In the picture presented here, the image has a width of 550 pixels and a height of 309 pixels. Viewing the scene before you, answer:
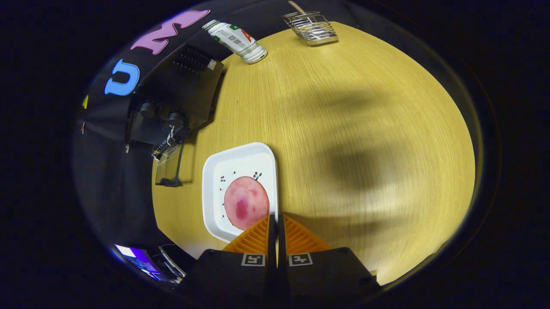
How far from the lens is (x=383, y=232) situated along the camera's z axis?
3.83 inches

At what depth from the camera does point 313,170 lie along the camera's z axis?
0.15 m

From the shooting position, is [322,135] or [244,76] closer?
[322,135]

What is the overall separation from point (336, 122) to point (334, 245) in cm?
16.3

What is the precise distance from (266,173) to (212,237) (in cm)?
21.3

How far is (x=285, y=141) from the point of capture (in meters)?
0.18

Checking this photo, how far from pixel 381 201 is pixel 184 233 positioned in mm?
494

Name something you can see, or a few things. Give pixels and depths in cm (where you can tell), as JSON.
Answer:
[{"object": "white square plate", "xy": [215, 180], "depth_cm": 23.3}, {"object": "wire holder", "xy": [311, 28]}, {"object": "lit screen", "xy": [138, 257]}, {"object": "wooden table", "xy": [365, 128], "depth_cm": 12.9}, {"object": "white bottle", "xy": [236, 40]}, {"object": "black toaster oven", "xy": [184, 86], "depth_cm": 19.9}]

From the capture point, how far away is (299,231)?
0.11 meters

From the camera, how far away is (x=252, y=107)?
0.22 metres

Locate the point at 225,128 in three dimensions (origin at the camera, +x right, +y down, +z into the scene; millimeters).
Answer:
(-104, -70, 253)

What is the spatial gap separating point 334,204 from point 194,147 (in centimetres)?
34.1

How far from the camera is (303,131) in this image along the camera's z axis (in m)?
0.17

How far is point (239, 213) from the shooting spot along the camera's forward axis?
0.611 feet

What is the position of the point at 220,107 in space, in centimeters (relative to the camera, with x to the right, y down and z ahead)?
(-13.4, -14.0, 28.3)

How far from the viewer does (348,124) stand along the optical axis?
0.14 meters

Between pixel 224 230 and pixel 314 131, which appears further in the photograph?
pixel 224 230

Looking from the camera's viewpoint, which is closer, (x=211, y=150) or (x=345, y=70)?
(x=345, y=70)
